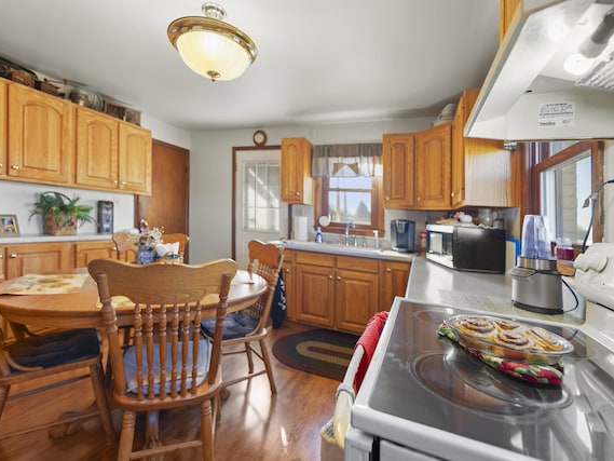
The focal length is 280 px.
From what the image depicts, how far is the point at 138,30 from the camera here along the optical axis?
1.94 m

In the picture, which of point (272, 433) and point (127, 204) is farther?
point (127, 204)

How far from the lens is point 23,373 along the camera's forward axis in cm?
122

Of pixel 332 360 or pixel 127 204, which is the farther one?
pixel 127 204

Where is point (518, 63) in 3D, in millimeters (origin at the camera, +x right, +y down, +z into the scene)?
(526, -416, 707)

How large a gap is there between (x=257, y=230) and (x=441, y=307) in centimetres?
324

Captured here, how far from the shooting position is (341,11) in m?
1.71

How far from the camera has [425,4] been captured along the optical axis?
1.64 meters

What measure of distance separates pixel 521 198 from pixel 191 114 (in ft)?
11.7

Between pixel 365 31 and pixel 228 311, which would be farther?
pixel 365 31

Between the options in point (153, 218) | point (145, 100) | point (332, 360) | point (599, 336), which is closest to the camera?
point (599, 336)

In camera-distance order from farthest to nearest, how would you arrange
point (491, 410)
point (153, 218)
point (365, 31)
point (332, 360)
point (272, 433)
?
point (153, 218), point (332, 360), point (365, 31), point (272, 433), point (491, 410)

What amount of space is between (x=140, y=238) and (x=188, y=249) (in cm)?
262

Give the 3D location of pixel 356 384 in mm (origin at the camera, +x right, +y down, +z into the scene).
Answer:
(115, 359, 656)

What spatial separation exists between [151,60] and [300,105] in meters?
1.46

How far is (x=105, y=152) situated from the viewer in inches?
114

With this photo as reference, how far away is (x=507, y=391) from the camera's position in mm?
519

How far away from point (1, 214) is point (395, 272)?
3.53m

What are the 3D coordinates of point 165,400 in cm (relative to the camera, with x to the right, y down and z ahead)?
(-56, 67, 110)

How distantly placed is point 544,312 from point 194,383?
1338 mm

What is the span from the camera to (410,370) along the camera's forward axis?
0.58 m

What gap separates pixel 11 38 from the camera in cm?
208

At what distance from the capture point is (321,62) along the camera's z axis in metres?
2.26
